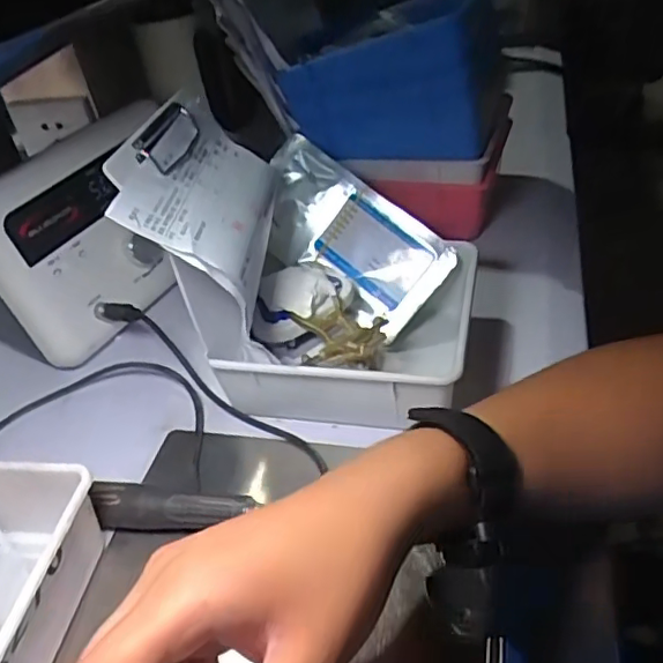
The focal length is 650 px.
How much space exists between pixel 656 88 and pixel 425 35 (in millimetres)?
1771

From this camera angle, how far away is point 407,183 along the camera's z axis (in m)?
0.58

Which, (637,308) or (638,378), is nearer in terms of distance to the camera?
(638,378)

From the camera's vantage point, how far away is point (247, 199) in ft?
1.42

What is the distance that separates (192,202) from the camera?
39.8cm

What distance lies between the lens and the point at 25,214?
0.48 metres

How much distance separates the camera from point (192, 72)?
61.8 centimetres

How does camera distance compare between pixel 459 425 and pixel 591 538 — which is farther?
pixel 591 538

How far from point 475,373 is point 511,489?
0.22 m

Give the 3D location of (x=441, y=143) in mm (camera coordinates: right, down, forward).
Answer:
(130, -222, 772)

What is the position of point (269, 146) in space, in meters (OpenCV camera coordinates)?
(-0.064, -0.192, 0.679)

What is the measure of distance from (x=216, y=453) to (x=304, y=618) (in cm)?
23.5

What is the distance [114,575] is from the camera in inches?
16.13

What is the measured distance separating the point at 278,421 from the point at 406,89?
1.048 feet

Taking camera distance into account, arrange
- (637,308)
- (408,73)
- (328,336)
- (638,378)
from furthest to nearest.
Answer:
(637,308) → (408,73) → (328,336) → (638,378)

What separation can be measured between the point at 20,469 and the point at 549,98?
86.9 cm

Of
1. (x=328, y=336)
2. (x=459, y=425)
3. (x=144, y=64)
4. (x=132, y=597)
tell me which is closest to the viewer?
(x=132, y=597)

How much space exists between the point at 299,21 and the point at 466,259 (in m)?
0.30

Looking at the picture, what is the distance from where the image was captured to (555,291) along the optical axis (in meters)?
0.55

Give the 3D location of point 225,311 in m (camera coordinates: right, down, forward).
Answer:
(-0.068, -0.013, 0.423)

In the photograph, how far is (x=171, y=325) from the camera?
0.57 m

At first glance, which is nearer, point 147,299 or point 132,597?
point 132,597

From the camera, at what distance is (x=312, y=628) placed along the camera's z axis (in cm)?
23.1
